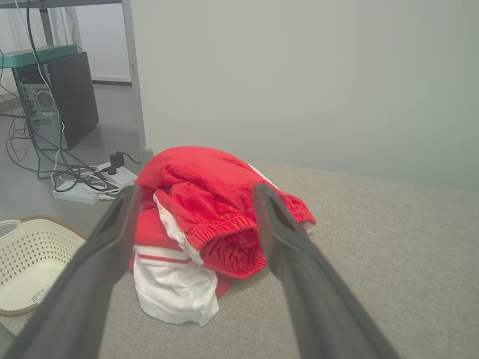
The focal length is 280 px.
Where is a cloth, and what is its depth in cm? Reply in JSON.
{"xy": [197, 243], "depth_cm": 22.9}
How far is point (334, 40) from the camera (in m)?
0.641
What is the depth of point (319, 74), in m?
0.683
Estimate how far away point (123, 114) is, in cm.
214.4
